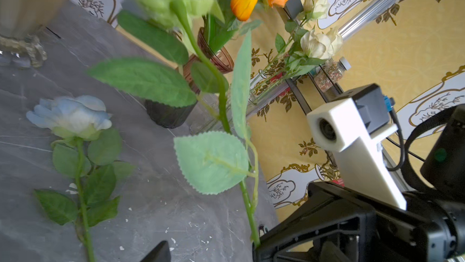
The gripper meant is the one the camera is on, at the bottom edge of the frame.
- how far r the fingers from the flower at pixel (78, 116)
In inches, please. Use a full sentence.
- The straight-line distance between the gripper tips and the flower at pixel (78, 116) is 11.8 inches.
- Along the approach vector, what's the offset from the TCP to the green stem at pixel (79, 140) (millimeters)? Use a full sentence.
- In the gripper's forward direction, the gap from the tips to the green stem at pixel (79, 140) measures 189 millimeters.
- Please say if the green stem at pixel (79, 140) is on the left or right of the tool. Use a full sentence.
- The green stem at pixel (79, 140) is positioned to the gripper's left.
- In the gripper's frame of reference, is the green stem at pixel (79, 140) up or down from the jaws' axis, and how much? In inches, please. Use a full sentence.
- In gripper coordinates, the vertical correction needed to align with the green stem at pixel (79, 140) is 0.9 inches down.
